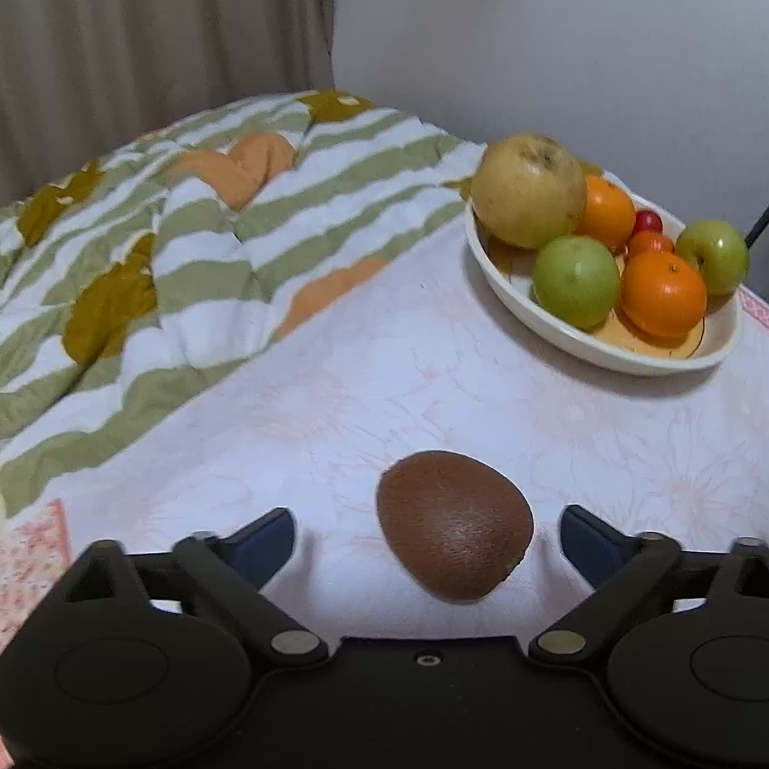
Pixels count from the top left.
### Moving the brown kiwi toward the red fruit at pixel (x=648, y=221): is that a move to the left or to the right in this view?
right

### is the red fruit at pixel (x=648, y=221) closer to the camera than the brown kiwi or farther? one word please
farther

### In the camera image, is the brown kiwi up or down from the red fruit at pixel (x=648, y=221)?
down

